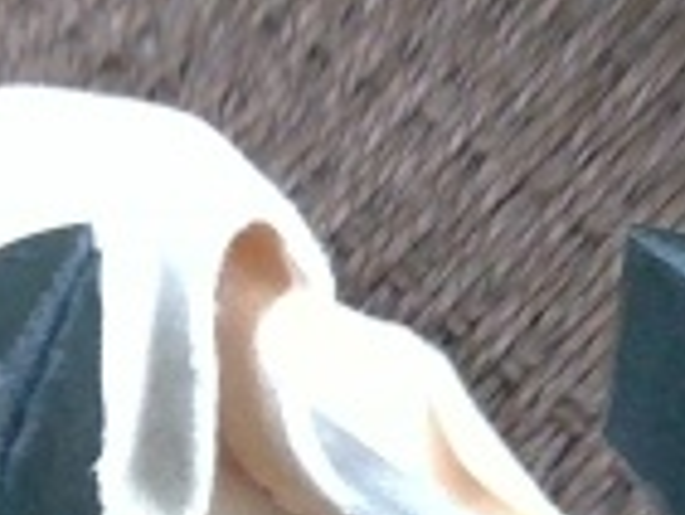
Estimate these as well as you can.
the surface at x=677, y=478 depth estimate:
95 mm
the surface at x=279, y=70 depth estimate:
196 mm
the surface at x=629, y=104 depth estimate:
190 mm
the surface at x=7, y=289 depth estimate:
87 mm
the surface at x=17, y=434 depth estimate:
75 mm
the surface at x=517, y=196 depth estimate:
187 mm
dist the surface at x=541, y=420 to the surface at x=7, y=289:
110 mm
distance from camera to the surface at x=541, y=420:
176 mm
